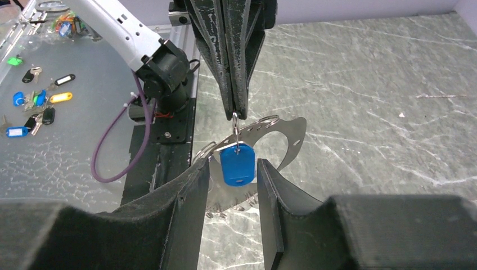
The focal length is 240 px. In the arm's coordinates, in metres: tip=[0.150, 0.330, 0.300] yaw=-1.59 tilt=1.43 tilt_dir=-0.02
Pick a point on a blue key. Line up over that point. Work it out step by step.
Blue key: at (239, 163)
Spot straight below the gripper: (233, 164)
Error right in the picture ≈ 0.004 m
Error up in the picture ≈ -0.001 m
Picture right, in the arm's axes = (cos(yaw), sin(yaw)) = (cos(-1.59), sin(-1.59)) = (-0.019, -1.000)
Picture up, in the arm's axes = (-sin(yaw), cos(yaw)) = (1.000, -0.019)
Move = error right × picture right + error up × picture up = 0.004 × (-0.019, -1.000) + (-0.001) × (1.000, -0.019) = (-0.001, -0.004) m
Goal = tip + move = (0.150, 0.330) + (-0.001, -0.004) = (0.149, 0.326) m
Distance to move = √((-0.001)² + (-0.004)²) = 0.004 m
Already lined up (within 0.02 m)? 0.004 < 0.02, so yes
